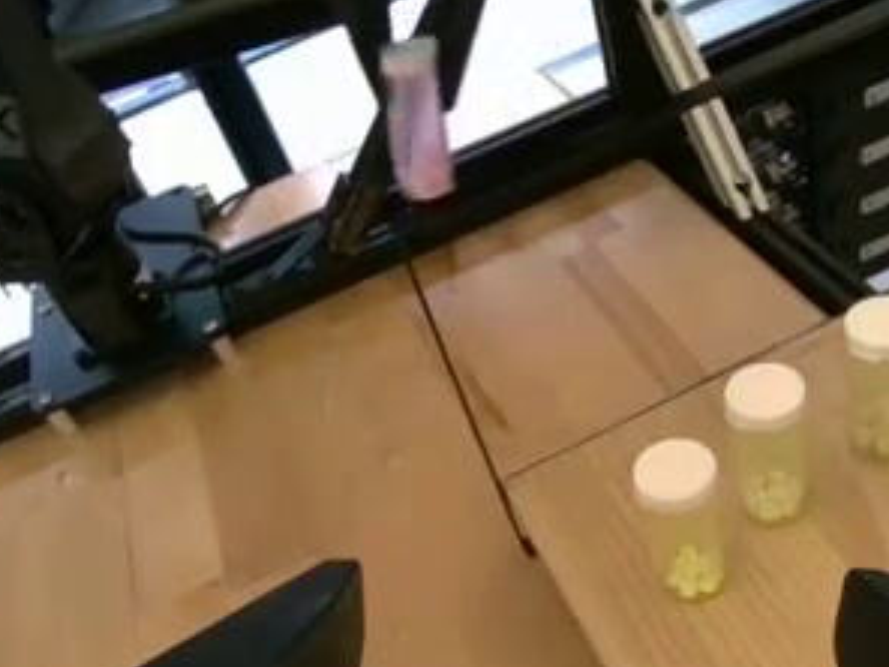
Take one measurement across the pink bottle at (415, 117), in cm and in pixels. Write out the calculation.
True size ≈ 7.1 cm
Opposite edges: (405, 41), (426, 199)
Apparent size = √((426 - 405)² + (199 - 41)²) = 159 px
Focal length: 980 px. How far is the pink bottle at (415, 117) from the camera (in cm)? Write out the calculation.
Distance from the camera = focal length · true size / apparent size = 980 · 7.1 / 159 = 43.8 cm
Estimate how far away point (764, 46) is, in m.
0.682
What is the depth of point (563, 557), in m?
0.379
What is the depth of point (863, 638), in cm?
9.9
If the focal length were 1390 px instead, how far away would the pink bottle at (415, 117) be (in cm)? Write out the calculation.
Distance from the camera = focal length · true size / apparent size = 1390 · 7.1 / 159 = 62.1 cm
